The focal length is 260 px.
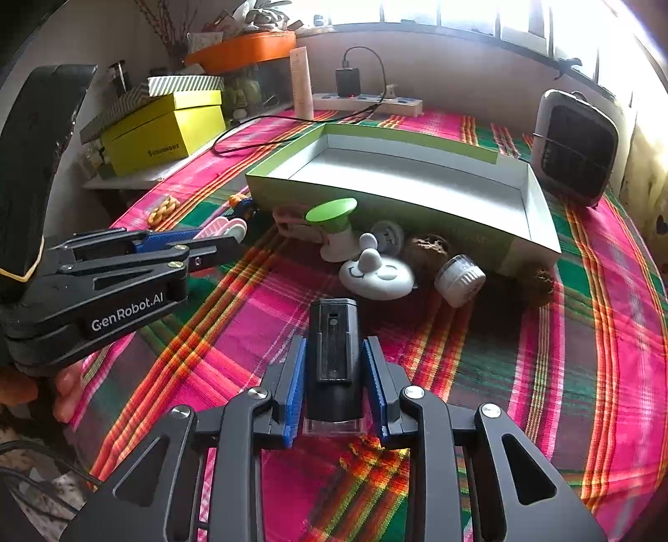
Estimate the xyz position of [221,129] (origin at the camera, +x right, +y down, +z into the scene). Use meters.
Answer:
(-0.232, -0.318, 0.440)

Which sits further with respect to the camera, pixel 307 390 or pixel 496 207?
pixel 496 207

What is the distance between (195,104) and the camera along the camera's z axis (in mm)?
338

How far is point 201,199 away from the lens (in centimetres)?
25.2

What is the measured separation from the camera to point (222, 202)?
238 millimetres

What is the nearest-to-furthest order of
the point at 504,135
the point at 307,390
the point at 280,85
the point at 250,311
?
the point at 307,390, the point at 250,311, the point at 504,135, the point at 280,85

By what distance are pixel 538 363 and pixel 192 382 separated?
0.654 feet

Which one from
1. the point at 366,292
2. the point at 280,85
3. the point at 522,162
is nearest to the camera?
the point at 366,292

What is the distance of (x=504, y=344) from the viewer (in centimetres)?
12.0

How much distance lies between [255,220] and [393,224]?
119 millimetres

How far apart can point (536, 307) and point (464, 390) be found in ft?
0.237

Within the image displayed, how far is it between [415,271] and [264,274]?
97 mm

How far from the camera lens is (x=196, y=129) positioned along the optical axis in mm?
366

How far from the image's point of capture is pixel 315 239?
0.176m

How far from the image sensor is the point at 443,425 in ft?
0.199

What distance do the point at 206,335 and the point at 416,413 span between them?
4.97 inches

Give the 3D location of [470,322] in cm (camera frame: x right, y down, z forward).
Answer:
(8.0, 2.5, 13.1)

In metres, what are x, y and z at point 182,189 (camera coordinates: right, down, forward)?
(-0.194, -0.117, 0.278)

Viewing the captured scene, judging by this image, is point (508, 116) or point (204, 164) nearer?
point (204, 164)

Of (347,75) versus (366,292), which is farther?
(347,75)

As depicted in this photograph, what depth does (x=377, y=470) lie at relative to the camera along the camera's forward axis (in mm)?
89

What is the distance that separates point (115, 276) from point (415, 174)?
0.254 meters

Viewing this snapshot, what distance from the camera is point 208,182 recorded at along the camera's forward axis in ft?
0.905
